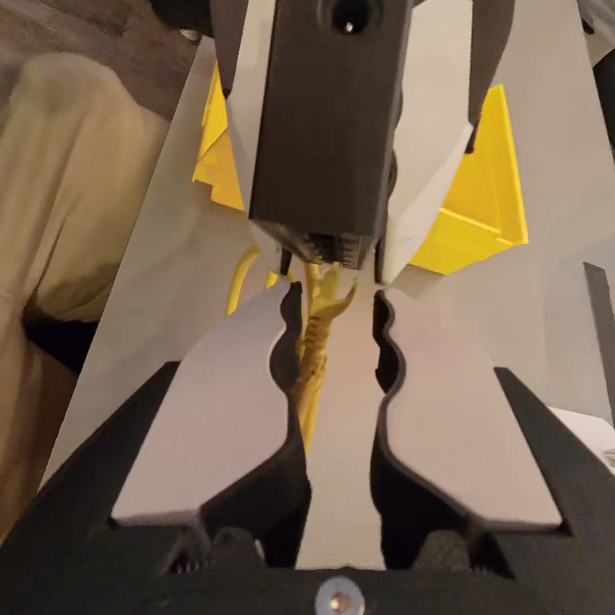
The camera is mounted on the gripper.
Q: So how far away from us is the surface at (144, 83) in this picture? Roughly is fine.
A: 127 centimeters.
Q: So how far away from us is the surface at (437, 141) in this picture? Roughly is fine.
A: 12 centimeters.
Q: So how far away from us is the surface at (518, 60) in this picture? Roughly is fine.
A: 74 centimeters.
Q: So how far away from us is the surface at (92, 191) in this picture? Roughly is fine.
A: 36 centimeters.
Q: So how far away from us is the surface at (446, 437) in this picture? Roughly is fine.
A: 7 centimeters.
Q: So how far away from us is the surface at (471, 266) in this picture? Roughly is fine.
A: 48 centimeters.
